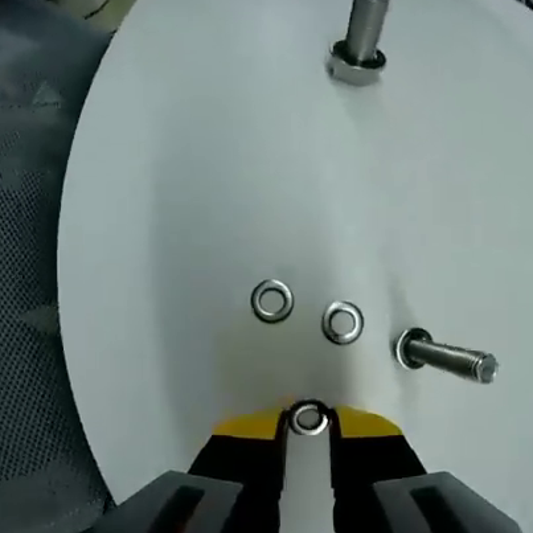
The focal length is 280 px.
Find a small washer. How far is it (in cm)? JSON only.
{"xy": [270, 286], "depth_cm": 12.7}
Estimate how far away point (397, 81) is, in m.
0.143
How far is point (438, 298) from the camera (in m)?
0.129
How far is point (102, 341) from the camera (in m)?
0.123
